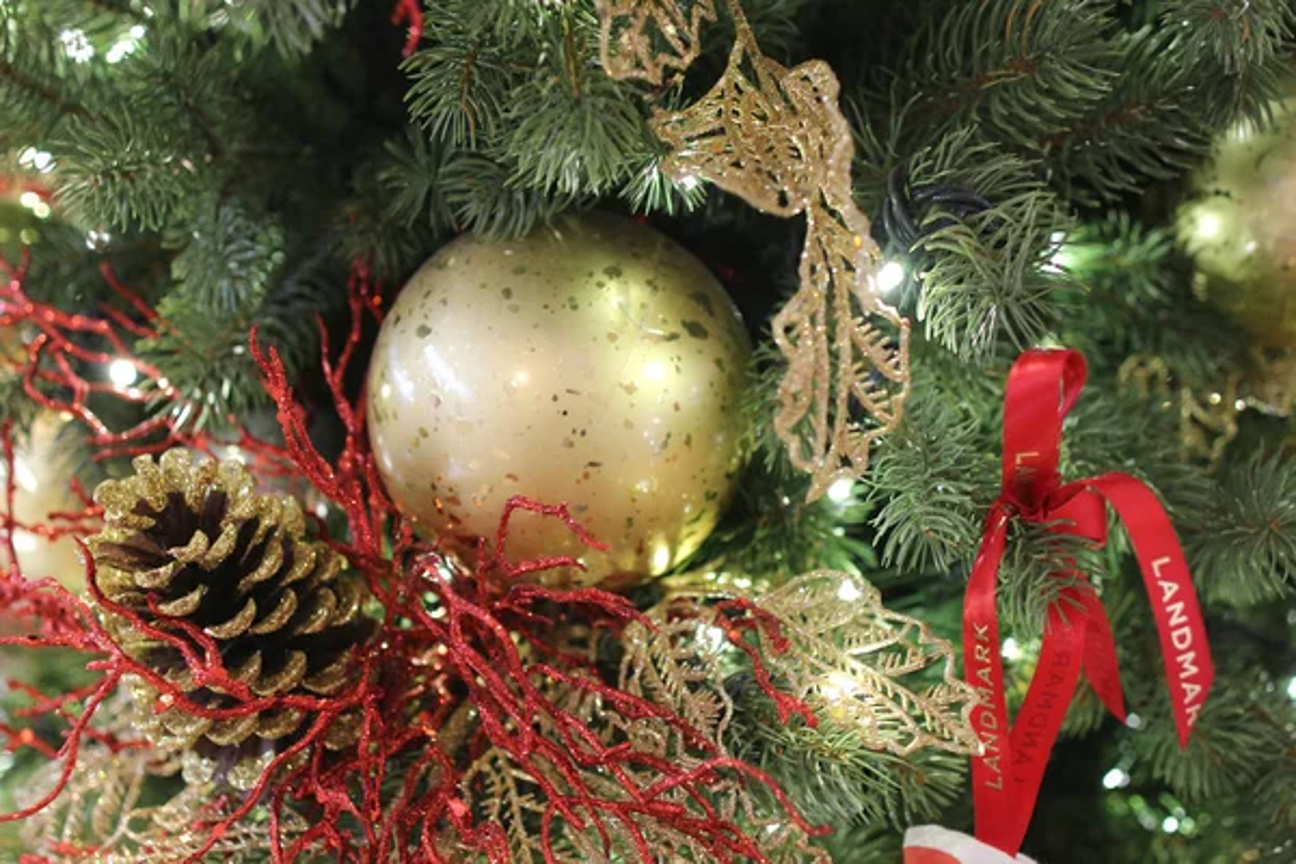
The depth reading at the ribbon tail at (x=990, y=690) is 0.417m.
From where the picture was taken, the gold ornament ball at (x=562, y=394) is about 0.419m away.
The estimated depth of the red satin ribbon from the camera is 0.417m.
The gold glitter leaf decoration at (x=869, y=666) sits 0.420m from the camera.
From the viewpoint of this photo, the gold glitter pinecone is 0.420m away.
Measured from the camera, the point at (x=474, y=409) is 0.422m away.
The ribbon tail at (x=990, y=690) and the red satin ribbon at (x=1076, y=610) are 0.031m apart.
